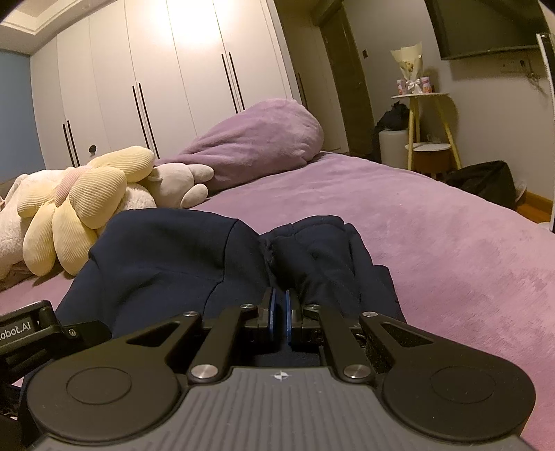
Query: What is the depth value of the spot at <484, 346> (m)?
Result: about 0.12 m
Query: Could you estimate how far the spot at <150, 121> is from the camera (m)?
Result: about 1.80 m
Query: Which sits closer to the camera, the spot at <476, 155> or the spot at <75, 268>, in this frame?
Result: the spot at <75, 268>
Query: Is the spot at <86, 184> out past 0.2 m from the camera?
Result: yes
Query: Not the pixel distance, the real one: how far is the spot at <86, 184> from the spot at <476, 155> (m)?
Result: about 2.14 m
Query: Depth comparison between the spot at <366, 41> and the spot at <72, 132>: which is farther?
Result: the spot at <366, 41>
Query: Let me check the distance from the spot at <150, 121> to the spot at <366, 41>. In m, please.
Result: about 2.42 m
